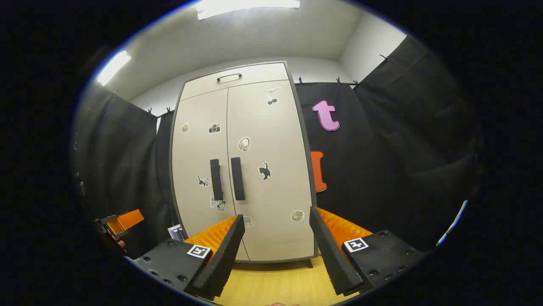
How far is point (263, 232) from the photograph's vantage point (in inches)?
15.41

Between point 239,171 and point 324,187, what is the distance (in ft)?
1.691

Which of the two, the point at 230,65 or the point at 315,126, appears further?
the point at 230,65

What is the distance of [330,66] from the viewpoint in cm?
139.9

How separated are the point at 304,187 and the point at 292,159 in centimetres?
10.8

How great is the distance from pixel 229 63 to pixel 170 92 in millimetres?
993

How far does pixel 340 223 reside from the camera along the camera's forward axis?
96 mm

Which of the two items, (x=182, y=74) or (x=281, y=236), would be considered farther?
(x=182, y=74)

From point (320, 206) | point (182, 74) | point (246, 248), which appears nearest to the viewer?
point (246, 248)

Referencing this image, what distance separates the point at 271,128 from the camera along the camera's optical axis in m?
0.437

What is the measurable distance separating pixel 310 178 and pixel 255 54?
6.785 ft

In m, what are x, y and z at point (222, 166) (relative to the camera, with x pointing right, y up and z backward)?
(-0.167, -0.038, -0.431)

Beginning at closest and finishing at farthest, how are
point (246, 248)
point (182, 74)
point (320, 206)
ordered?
point (246, 248) < point (320, 206) < point (182, 74)

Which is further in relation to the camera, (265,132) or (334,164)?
(334,164)

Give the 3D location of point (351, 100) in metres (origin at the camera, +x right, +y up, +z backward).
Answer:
(0.539, 0.432, -0.743)

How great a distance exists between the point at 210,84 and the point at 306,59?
1751 millimetres

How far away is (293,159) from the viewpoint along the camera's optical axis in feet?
1.371

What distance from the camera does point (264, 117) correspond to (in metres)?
0.444

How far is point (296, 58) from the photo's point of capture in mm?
1471

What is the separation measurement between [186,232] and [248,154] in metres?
0.456

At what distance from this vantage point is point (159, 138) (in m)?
0.873

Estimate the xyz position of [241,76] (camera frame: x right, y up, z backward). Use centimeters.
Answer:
(-13.2, 38.5, -47.4)

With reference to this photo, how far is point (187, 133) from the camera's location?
45.6 centimetres
